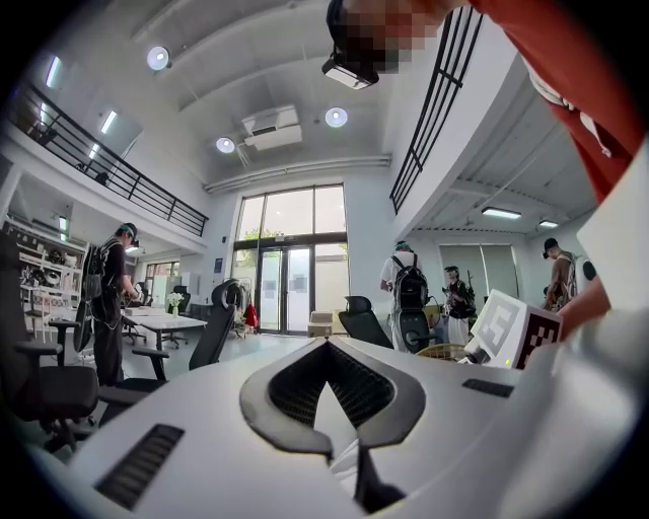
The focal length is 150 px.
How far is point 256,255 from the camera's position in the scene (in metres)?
4.276

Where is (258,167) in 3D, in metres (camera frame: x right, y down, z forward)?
(-2.142, -2.983, 4.220)

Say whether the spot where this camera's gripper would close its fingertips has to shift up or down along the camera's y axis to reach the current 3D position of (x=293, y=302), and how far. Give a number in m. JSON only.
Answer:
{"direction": "down", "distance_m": 1.078}

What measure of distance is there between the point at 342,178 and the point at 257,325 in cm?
492.8

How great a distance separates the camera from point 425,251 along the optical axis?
3581 millimetres

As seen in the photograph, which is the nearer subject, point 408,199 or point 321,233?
point 408,199

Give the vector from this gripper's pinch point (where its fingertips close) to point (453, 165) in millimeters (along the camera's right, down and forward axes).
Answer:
(1615, -1256, 1291)

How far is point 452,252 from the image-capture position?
354.3 centimetres

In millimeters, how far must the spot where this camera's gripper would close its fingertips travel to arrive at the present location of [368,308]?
1426

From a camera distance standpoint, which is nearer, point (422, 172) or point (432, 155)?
point (432, 155)

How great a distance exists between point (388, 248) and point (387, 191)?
1679mm

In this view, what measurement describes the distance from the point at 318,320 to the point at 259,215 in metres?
3.592

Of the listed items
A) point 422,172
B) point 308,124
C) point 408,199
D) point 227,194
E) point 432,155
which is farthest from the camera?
point 227,194

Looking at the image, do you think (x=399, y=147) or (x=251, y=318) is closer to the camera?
(x=399, y=147)

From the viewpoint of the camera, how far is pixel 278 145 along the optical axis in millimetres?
3696

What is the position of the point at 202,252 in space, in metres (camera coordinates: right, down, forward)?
(-4.003, -0.257, 4.204)

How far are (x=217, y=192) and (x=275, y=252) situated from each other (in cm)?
336.1

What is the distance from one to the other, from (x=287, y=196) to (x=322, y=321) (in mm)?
3763

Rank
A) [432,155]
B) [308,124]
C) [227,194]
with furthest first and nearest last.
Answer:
1. [227,194]
2. [308,124]
3. [432,155]

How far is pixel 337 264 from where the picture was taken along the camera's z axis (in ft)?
13.171

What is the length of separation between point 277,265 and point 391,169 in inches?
166.35

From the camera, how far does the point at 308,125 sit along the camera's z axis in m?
3.555

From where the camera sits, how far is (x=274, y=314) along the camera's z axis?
400.8cm

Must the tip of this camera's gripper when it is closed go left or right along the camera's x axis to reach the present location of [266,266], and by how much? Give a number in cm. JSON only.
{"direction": "left", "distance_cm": 170.7}

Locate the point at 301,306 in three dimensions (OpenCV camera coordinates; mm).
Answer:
(-624, 1228, 3955)

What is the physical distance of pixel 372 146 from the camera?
12.775 feet

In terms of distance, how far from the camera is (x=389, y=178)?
394.7 centimetres
